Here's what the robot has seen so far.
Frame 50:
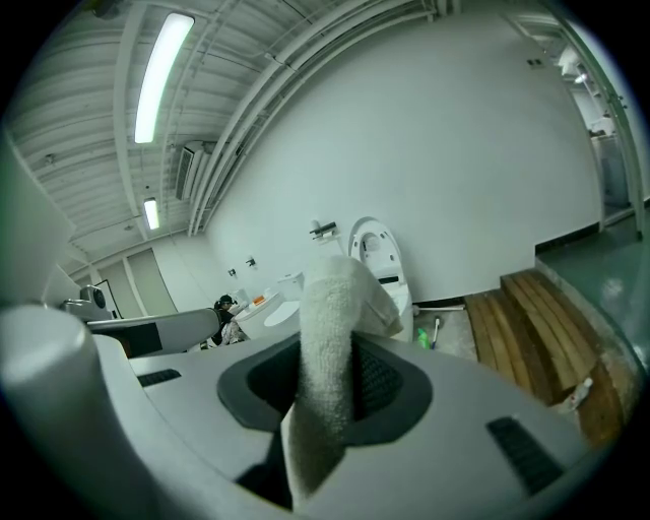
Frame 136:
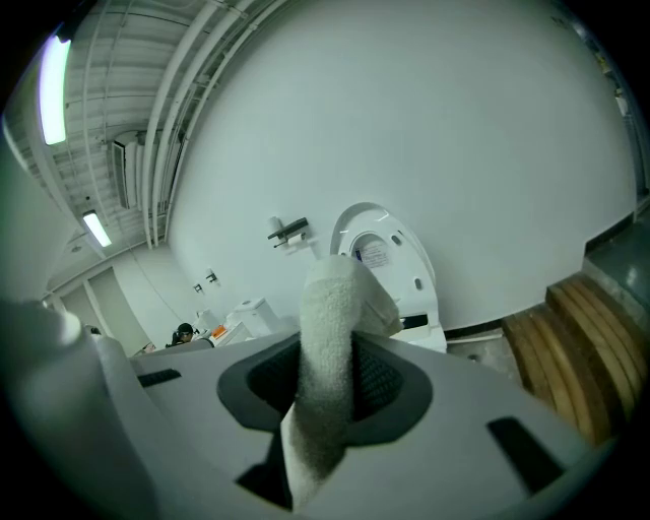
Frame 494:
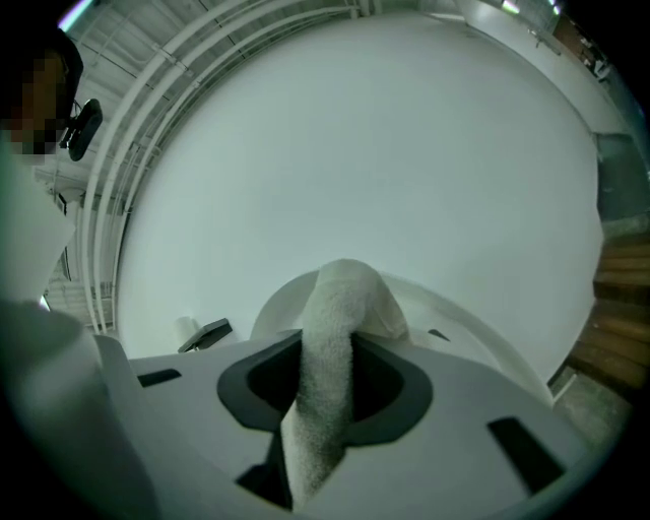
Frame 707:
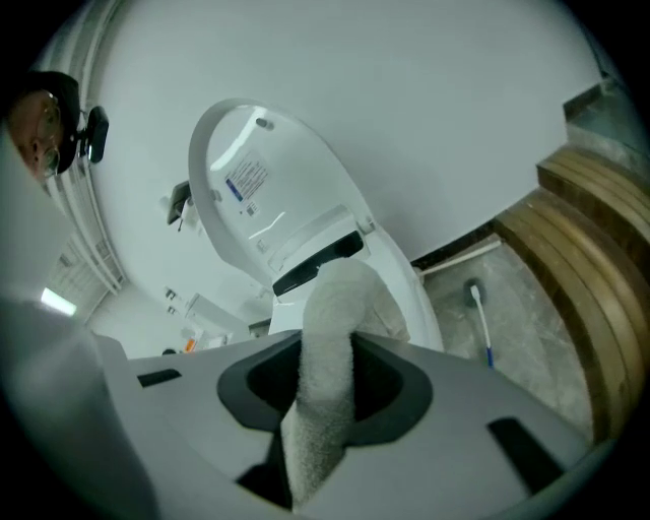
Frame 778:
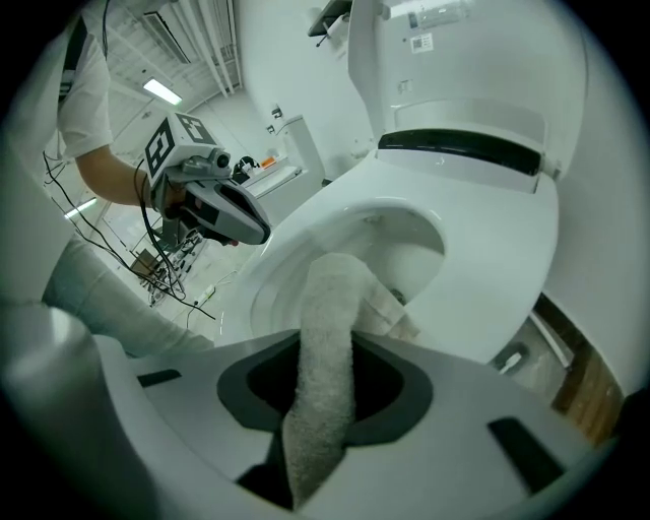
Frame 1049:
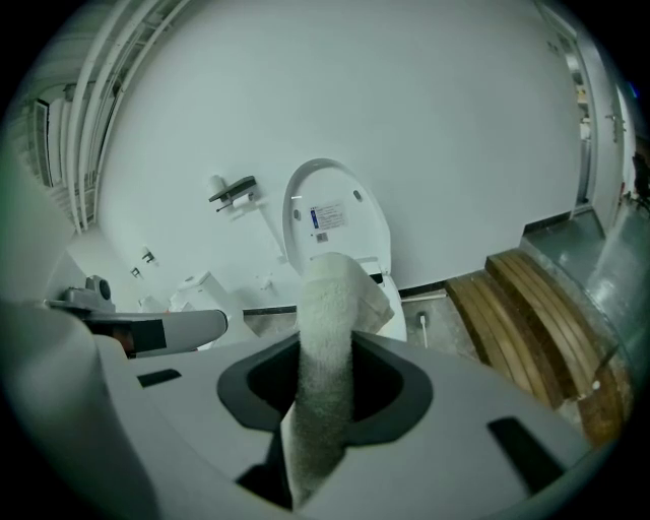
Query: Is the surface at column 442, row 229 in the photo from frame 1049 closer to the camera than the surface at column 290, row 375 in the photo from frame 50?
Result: nope
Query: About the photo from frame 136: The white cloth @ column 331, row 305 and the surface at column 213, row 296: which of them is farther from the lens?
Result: the surface at column 213, row 296
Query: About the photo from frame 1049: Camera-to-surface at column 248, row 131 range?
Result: 1.9 ft
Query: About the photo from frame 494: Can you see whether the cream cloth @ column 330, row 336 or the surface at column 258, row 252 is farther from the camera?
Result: the surface at column 258, row 252
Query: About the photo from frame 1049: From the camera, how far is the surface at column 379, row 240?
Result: 2.0 ft
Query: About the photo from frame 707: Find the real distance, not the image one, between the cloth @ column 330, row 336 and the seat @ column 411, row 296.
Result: 0.6 ft
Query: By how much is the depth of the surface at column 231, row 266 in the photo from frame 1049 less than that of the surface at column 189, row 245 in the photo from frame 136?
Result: 3.0 ft
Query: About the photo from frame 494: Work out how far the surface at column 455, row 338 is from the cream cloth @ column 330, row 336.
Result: 0.6 ft
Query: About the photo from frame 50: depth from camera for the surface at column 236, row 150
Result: 5.7 ft
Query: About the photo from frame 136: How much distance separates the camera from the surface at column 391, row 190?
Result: 2.2 ft
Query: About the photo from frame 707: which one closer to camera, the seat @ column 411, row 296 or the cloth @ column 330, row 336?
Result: the cloth
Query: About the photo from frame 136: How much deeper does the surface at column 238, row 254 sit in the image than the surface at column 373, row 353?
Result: 4.4 ft
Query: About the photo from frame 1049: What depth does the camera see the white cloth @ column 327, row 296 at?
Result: 0.3 ft
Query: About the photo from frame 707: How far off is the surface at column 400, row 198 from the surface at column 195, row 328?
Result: 6.4 ft
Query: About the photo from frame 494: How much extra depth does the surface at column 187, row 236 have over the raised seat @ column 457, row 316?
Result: 1.2 ft
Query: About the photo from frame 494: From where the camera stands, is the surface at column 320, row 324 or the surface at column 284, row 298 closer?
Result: the surface at column 320, row 324
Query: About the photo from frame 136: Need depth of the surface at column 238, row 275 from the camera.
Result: 5.1 ft
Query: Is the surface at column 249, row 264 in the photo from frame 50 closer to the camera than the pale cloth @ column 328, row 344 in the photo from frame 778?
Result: nope
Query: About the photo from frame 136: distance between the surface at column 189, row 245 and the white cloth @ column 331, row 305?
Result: 9.7 ft
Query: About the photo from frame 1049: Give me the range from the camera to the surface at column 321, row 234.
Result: 2.2 ft
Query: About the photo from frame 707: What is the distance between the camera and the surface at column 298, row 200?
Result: 1.2 ft
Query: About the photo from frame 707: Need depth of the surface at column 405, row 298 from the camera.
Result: 0.7 ft
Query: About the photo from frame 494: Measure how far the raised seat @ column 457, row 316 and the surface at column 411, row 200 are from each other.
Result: 0.9 ft
